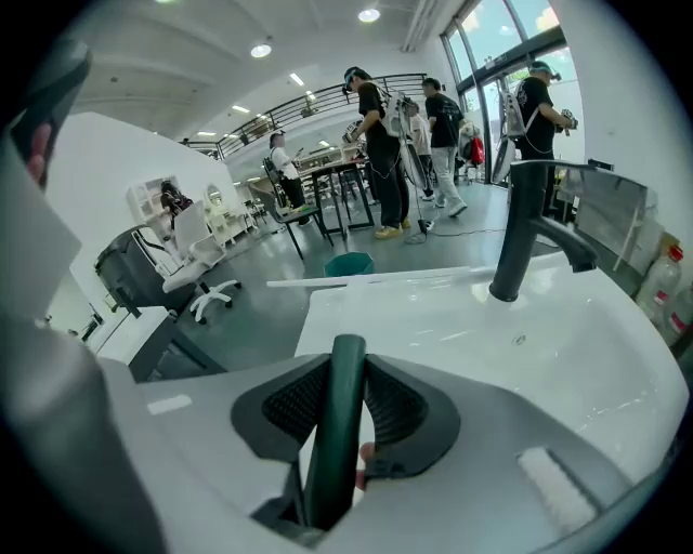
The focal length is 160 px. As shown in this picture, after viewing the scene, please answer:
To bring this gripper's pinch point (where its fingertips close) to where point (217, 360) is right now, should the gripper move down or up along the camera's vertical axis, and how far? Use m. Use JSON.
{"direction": "down", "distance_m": 0.450}

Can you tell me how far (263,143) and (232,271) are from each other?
4.911m

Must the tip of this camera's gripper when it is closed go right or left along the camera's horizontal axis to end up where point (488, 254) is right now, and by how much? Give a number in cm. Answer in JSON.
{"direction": "right", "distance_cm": 101.1}

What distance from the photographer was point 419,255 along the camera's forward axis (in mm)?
1161

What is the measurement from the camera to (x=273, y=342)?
0.789 metres

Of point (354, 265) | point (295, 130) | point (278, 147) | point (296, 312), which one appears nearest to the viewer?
point (354, 265)

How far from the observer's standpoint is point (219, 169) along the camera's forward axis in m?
3.016

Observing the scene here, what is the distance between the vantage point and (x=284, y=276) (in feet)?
4.399

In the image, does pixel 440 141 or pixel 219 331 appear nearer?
pixel 219 331

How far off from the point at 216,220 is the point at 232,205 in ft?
2.614

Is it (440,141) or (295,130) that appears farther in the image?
(295,130)

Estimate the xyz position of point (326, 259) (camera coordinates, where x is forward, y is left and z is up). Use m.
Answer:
(1.431, 0.208, 0.130)

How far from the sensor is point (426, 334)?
15.1 cm

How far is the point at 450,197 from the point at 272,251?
2.256 metres

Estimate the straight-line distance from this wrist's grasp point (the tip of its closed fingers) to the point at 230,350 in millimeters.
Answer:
1042

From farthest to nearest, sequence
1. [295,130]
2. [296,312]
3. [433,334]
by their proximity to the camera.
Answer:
[295,130]
[296,312]
[433,334]

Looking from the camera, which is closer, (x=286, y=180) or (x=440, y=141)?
(x=440, y=141)

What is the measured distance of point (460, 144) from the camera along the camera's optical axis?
8.451 feet

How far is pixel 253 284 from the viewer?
136.0 centimetres

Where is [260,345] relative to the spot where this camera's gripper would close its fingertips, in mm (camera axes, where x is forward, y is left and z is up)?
(674, 479, -339)

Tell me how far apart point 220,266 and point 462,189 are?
178.53 inches

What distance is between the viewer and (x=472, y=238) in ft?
3.859

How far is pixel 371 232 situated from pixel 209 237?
4.934 ft

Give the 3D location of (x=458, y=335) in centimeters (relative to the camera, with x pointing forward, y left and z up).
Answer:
(14.3, -11.1, -6.4)

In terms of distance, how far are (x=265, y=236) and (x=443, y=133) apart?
120.48 inches

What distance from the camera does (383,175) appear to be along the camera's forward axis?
4.086ft

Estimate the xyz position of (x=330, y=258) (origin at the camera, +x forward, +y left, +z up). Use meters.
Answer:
(1.420, 0.168, 0.139)
